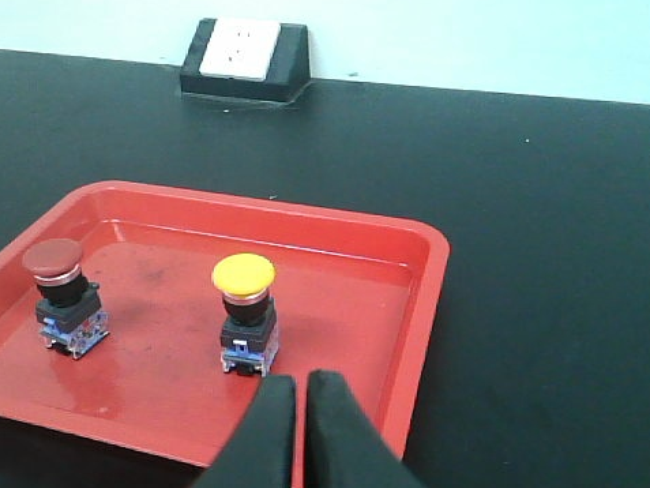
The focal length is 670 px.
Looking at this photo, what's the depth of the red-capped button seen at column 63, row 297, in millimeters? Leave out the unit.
434
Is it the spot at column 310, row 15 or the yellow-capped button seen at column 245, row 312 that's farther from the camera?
spot at column 310, row 15
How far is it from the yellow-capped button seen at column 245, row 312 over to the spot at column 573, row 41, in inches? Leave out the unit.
22.3
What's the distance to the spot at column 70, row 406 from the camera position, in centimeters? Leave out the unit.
42.2
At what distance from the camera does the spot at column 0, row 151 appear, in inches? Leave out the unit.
28.8
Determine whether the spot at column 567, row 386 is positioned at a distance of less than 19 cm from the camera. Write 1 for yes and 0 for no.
0
